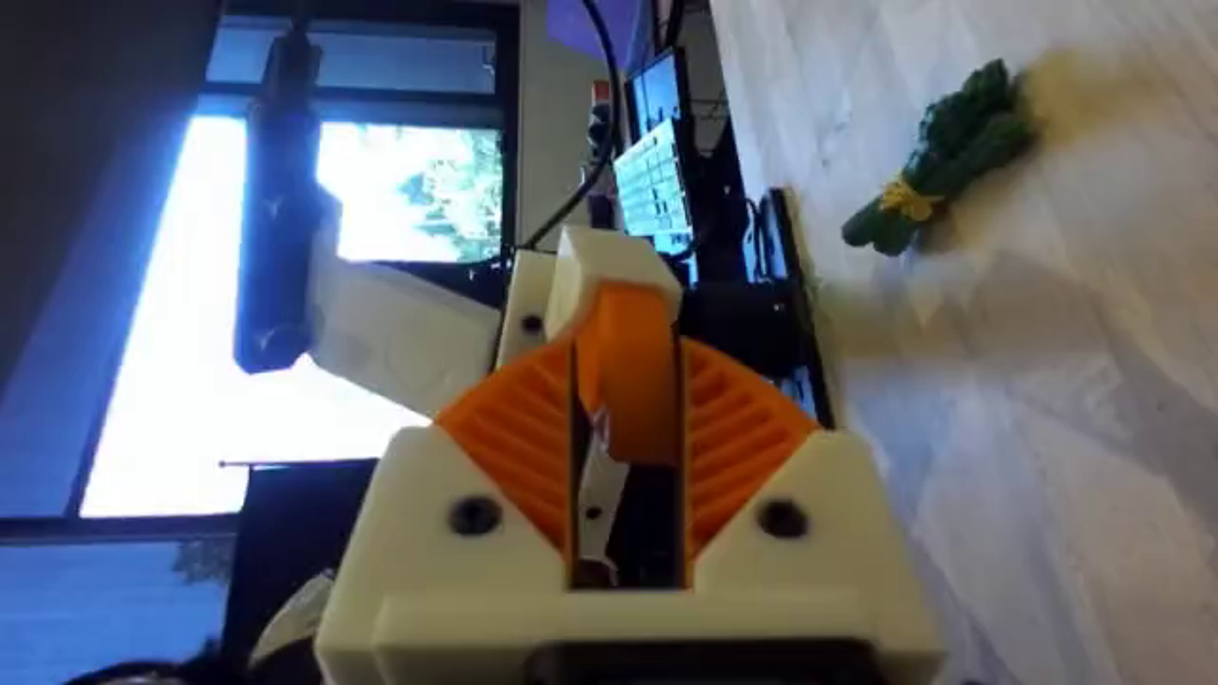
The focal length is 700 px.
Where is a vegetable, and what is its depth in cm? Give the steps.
Position in the image: (944, 162)
Edges: (846, 240), (1019, 91)
Size in the image = sqrt((1019 - 846)^2 + (240 - 91)^2) = 228 px
Real size ≈ 9.3 cm
Distance from the camera = focal length * real size / size in the image = 700 * 9.3 / 228 = 28.6 cm
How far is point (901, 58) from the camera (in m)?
0.339
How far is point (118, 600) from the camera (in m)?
2.040
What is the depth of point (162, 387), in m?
2.360
